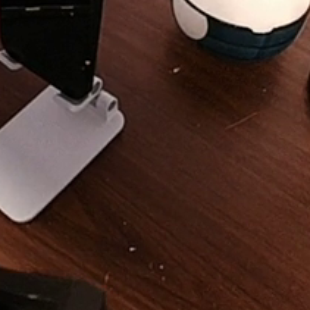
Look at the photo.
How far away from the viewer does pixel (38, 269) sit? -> Relative to the camera, pixel (38, 269) sits at a depth of 304 millimeters.
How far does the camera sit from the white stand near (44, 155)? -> From where the picture was taken, the white stand near (44, 155) is about 340 millimeters away.
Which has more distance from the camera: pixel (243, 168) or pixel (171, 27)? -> Checking pixel (171, 27) against pixel (243, 168), the farther from the camera turns out to be pixel (171, 27).
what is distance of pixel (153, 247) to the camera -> Pixel (153, 247) has a depth from the camera of 318 millimeters.
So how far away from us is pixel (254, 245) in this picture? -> The range from the camera to pixel (254, 245) is 323 millimeters.
